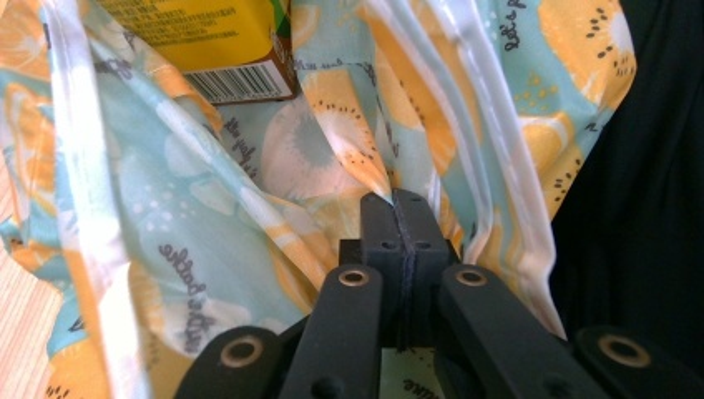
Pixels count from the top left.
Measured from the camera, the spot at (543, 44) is 0.11 m away.
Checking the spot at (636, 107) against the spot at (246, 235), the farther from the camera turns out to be the spot at (636, 107).
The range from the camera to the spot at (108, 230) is 0.08 m.
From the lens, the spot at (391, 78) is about 0.11 m away.
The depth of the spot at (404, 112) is 0.10 m.
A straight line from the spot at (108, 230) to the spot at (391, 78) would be 0.08 m long.
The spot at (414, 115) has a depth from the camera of 0.10 m.
